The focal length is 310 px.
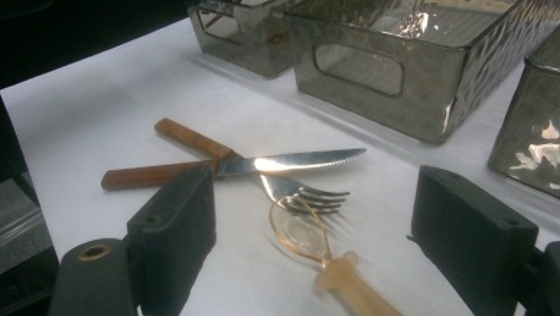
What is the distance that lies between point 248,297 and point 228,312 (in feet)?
0.042

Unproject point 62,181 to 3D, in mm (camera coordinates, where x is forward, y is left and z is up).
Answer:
(272, 187, -20)

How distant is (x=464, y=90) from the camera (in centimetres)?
20.7

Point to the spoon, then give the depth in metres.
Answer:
(326, 259), 0.179 metres

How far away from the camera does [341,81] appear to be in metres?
0.260

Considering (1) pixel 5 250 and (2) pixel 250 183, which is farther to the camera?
(1) pixel 5 250

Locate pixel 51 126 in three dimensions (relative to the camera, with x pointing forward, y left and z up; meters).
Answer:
(0.344, 0.249, 0.035)

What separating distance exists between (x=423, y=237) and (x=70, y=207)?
25.8 cm

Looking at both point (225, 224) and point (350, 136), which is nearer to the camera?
point (225, 224)

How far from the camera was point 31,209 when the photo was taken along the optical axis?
115.8 cm

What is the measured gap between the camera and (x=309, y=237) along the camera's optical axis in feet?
0.631

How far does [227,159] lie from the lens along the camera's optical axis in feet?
0.799

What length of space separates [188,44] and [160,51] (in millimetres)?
40

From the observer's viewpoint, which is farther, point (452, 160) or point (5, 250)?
point (5, 250)

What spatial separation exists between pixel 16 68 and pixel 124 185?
32.89 inches

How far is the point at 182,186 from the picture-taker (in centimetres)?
8.3

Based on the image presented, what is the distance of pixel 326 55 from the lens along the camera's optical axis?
26.2cm

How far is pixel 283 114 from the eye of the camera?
0.953ft
